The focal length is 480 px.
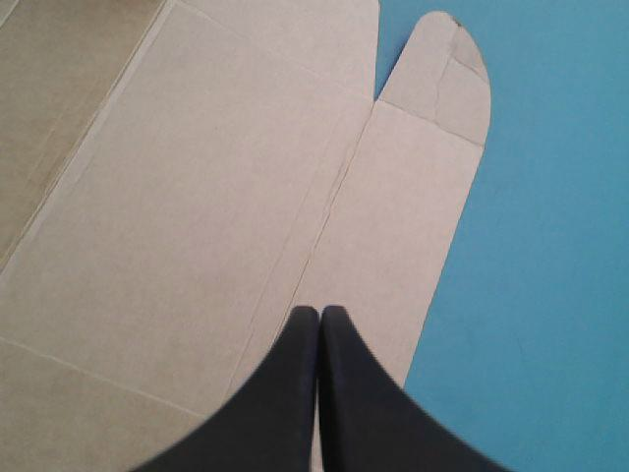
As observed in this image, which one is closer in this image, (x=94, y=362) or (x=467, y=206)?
(x=94, y=362)

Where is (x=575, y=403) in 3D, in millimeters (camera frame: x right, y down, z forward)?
(199, 144, 371)

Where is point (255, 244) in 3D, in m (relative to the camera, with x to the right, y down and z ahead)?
(-0.043, 0.023, 0.359)

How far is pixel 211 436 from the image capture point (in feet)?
0.219

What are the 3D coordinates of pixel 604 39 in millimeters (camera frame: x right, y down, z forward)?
(274, -163, 460)

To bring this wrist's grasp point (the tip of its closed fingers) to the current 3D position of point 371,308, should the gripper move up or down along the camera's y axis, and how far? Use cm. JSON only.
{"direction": "down", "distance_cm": 3.9}

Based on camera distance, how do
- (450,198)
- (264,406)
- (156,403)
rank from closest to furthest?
(264,406)
(156,403)
(450,198)

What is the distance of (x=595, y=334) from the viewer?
38.7cm

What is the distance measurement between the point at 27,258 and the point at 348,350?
30.8 cm

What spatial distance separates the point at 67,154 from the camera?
1.156ft

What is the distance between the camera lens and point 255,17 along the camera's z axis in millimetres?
405

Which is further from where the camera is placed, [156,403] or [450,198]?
[450,198]

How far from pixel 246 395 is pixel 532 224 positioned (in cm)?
37.5

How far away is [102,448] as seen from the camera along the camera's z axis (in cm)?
30.9

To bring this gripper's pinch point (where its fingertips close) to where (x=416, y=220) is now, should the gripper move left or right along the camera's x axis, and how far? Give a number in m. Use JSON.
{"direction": "right", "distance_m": 0.081}

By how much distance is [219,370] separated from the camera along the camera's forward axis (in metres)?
0.333

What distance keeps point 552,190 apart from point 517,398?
0.172 meters

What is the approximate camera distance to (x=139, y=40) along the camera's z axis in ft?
1.257

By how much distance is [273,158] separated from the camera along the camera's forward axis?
379 millimetres

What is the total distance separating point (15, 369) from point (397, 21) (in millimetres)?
392

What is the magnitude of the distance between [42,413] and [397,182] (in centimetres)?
29.4

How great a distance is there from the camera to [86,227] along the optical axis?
342 mm

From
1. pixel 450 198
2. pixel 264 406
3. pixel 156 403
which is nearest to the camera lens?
pixel 264 406

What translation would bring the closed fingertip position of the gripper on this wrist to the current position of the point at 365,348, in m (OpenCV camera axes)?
(0.009, -0.005, -0.025)

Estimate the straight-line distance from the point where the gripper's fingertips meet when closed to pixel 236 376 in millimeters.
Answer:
232

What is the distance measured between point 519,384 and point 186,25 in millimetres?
380

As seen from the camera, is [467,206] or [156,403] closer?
[156,403]
